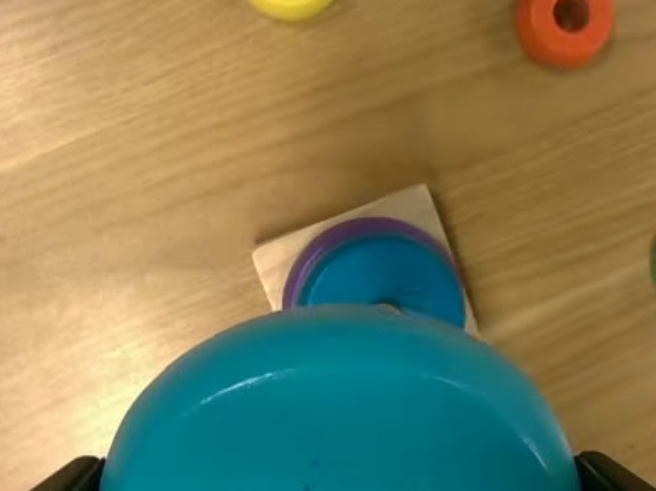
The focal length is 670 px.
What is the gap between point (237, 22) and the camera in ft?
0.989

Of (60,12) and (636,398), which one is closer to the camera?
(60,12)

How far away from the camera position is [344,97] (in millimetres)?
309

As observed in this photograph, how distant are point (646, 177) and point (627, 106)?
3.6 cm

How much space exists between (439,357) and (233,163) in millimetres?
243

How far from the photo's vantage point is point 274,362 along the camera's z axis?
0.075 meters

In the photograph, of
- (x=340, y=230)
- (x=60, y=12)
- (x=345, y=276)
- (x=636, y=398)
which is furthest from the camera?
(x=636, y=398)

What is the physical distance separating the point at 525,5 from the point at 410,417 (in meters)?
0.269

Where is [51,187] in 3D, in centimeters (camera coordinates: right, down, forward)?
(-12.5, -2.6, 30.1)

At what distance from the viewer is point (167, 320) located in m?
0.310

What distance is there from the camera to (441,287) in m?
0.249

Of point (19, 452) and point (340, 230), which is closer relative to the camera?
point (340, 230)

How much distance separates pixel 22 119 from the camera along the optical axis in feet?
0.974

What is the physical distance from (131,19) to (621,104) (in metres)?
0.233

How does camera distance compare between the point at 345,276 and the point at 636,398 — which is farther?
the point at 636,398

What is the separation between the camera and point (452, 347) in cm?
7.7

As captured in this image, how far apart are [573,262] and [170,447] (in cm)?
28.5

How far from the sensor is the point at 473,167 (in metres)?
0.317

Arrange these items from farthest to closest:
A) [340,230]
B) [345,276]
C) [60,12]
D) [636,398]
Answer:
[636,398] > [60,12] > [340,230] > [345,276]

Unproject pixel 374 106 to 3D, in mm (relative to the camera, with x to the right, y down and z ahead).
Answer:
(22, -65, 310)

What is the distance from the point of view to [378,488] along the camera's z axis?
75 millimetres

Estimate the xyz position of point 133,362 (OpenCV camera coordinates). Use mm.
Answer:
(-91, 55, 310)

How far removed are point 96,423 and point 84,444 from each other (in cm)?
1.1
